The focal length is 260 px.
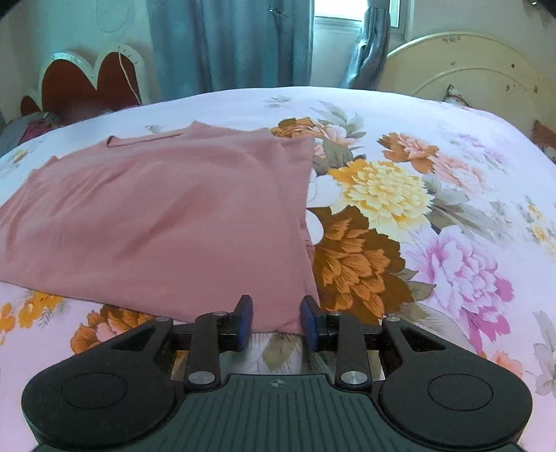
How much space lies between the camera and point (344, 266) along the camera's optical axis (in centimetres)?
18.9

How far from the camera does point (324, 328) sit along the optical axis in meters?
0.097

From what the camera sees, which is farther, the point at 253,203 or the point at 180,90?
the point at 180,90

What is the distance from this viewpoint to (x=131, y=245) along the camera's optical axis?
194mm

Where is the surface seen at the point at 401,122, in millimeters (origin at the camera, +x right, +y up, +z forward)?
(215, 209, 381)

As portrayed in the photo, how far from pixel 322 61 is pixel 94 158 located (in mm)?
1206

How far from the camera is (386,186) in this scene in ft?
0.845

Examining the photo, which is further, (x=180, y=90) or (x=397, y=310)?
(x=180, y=90)

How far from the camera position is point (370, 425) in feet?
0.136

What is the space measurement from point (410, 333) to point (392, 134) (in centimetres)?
35.9

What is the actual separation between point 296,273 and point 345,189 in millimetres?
121

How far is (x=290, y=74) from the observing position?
3.548 feet

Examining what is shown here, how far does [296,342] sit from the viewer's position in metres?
0.147

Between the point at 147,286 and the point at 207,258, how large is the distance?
0.166 feet

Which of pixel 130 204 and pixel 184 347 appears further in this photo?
pixel 130 204

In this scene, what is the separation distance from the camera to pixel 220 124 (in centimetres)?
37.0

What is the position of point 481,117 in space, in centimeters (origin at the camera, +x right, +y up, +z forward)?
(53.0, 32.6, 46.1)

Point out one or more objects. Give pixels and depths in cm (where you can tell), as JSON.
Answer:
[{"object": "cream curved headboard", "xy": [459, 66], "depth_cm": 89.8}, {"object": "bedsheet", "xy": [435, 243], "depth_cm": 20.0}, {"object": "bright window", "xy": [347, 10]}]
